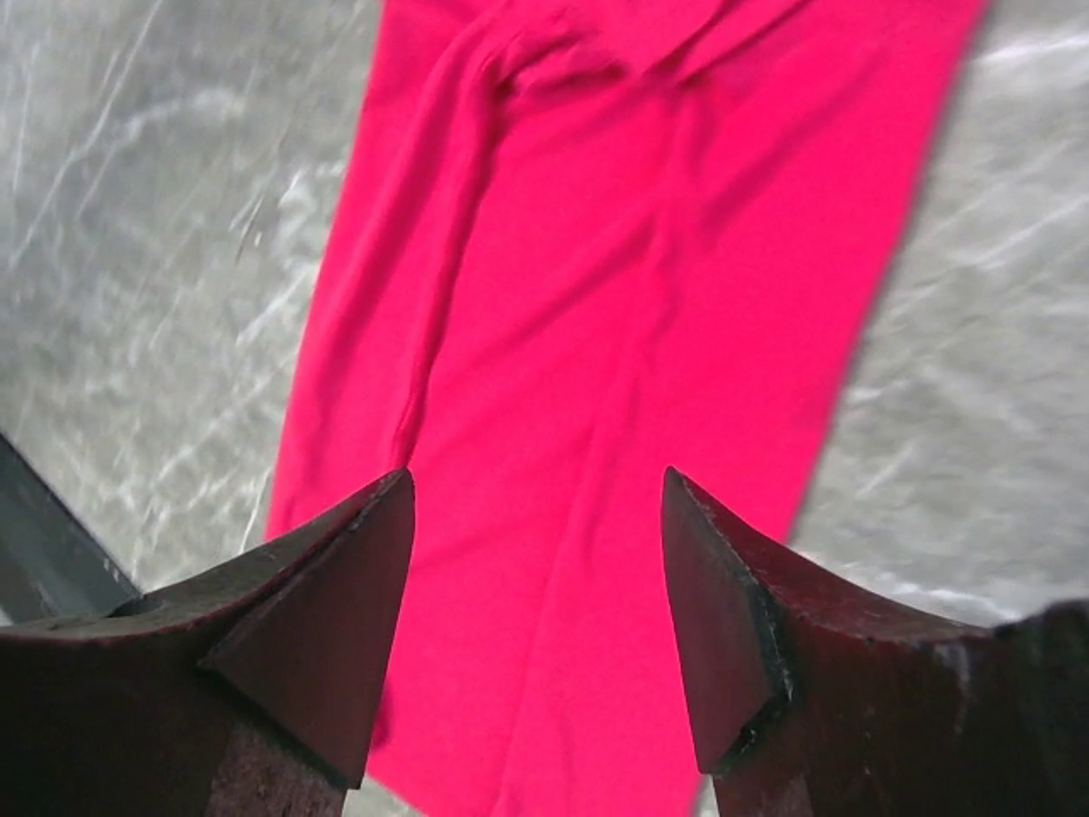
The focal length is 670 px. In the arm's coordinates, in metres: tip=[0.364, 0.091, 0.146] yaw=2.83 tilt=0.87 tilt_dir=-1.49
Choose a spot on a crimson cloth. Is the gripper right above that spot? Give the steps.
Crimson cloth: pixel (621, 217)
Spot straight below the gripper: (686, 424)
Gap right in the picture ~ -0.025 m
Gap up in the picture ~ 0.082 m
Picture right, in the arm's axes = (cos(yaw), sin(yaw)) = (cos(2.83), sin(2.83)) = (-0.952, 0.307)
Picture up, in the arm's axes = (-sin(yaw), cos(yaw)) = (-0.307, -0.952)
Move = gap right * picture right + gap up * picture up = -0.025 * (-0.952, 0.307) + 0.082 * (-0.307, -0.952) = (-0.001, -0.086) m
New position = tip + move = (0.364, 0.091) + (-0.001, -0.086) = (0.363, 0.005) m
Distance to move = sqrt((-0.001)**2 + (-0.086)**2) = 0.086 m
Lined up (within 0.02 m)? 0.086 >= 0.02, so no
